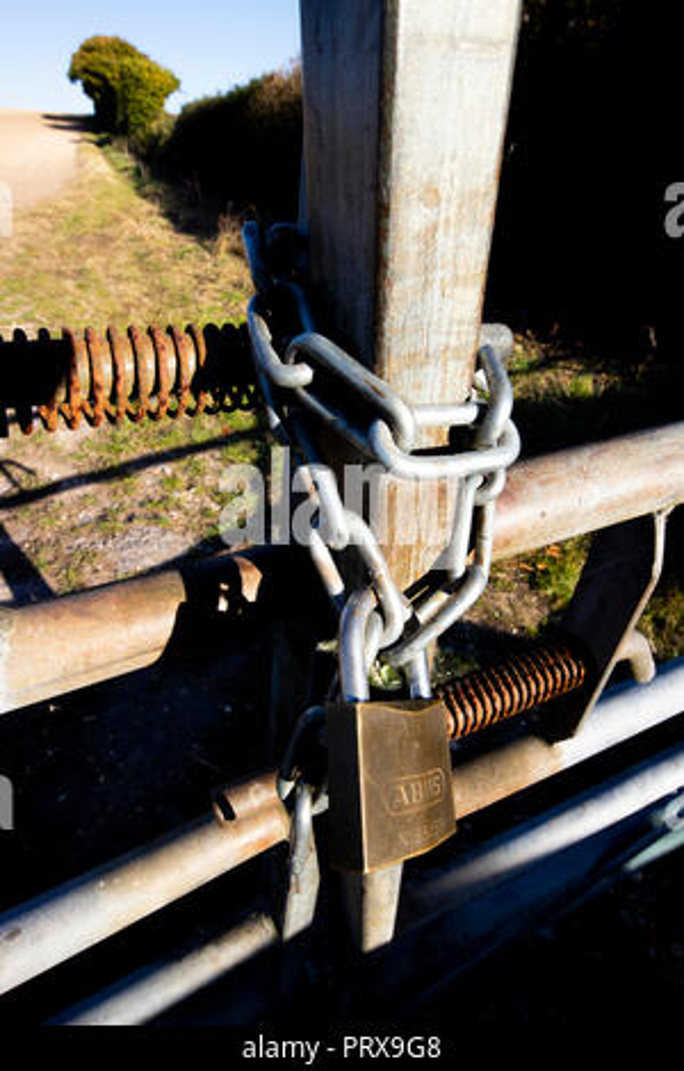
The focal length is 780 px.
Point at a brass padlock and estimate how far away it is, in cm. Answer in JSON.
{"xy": [388, 782], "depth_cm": 22.3}
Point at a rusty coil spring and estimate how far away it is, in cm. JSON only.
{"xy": [511, 687], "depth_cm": 33.2}
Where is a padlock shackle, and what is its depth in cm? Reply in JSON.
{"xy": [368, 648], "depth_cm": 22.2}
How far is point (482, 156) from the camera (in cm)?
19.1
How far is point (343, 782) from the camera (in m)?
0.22
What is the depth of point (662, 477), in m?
0.30
